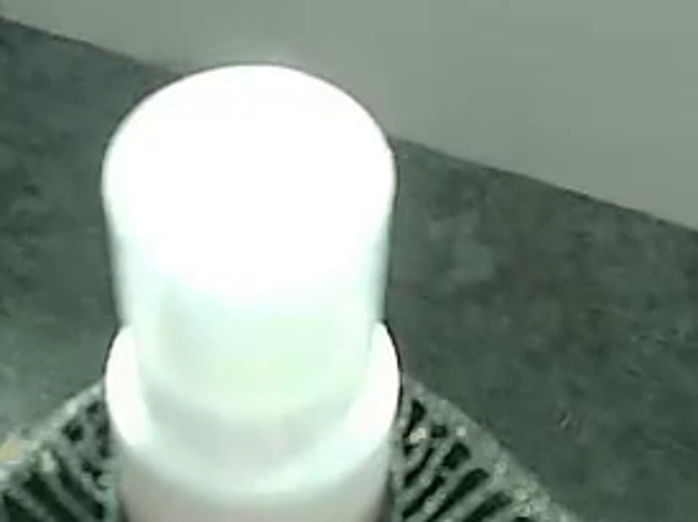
What's the distance to the point at (401, 215) from the camera position? Answer: The range from the camera to the point at (401, 215) is 297 mm.
The point at (648, 401) is how far from the camera? Answer: From where the picture was taken, the point at (648, 401) is about 267 mm away.
As seen in the photo, which lies farther from the camera: the point at (617, 423) or the point at (589, 212)? Answer: Ranking the point at (617, 423) and the point at (589, 212) by depth, the farther comes out as the point at (589, 212).
the depth at the point at (434, 385)? Answer: Measured from the camera, the point at (434, 385) is 263 mm away.
distance from the point at (617, 423) to the point at (401, 215)? Answer: The point at (617, 423) and the point at (401, 215) are 75 mm apart.
From where this photo was taken, how far away is the point at (505, 70)? Answer: In camera coordinates, the point at (505, 70) has a depth of 290 mm.
If I drew a straight line from the point at (505, 70) to the point at (589, 212), how long would it be? Answer: The Euclidean distance from the point at (505, 70) to the point at (589, 212) measures 46 mm.
What's the depth of the point at (569, 67) in this frame? Answer: The point at (569, 67) appears at a camera distance of 283 mm.
